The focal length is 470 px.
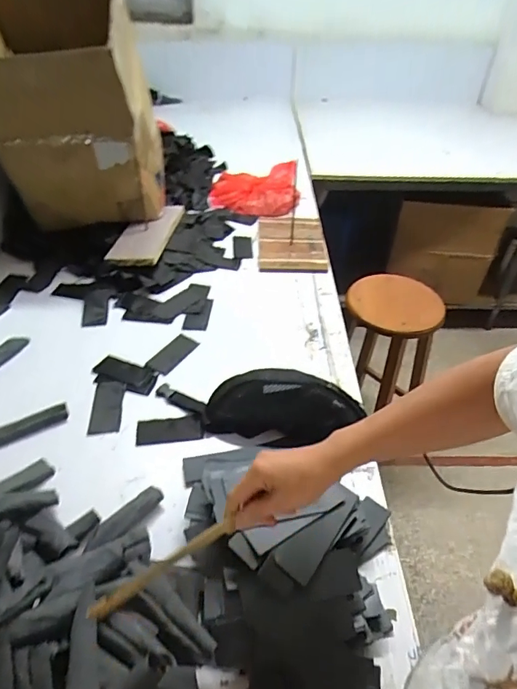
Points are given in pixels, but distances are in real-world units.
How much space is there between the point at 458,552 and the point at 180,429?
1.144 meters

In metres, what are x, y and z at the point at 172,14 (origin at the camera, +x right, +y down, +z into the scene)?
(-0.304, -1.167, 1.652)

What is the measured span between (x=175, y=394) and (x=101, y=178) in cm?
58.3

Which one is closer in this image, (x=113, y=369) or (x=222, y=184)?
(x=113, y=369)

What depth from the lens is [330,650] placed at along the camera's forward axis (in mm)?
563

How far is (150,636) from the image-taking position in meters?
0.555

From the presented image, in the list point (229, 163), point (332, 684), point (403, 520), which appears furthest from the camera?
point (229, 163)

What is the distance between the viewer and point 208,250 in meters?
1.283

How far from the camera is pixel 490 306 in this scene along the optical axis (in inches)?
89.90

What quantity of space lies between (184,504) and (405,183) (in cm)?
143.8

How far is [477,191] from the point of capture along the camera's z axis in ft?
5.905

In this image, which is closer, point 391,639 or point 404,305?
point 391,639

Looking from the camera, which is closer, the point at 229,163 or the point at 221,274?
the point at 221,274

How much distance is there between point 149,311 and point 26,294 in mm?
286

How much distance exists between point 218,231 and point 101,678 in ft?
3.649

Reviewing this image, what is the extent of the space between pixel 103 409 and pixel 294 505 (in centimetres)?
48.3

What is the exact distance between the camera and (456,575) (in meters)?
1.474

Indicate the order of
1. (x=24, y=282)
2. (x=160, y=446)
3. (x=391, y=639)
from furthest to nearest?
(x=24, y=282) > (x=160, y=446) > (x=391, y=639)

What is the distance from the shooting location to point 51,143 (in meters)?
1.017

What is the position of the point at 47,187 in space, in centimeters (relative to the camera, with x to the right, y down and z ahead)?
(-51.6, -38.2, 114.0)

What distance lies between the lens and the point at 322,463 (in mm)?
490

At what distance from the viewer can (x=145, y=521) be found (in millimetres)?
702

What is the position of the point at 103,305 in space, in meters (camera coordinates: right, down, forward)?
(-0.363, -0.092, 1.097)
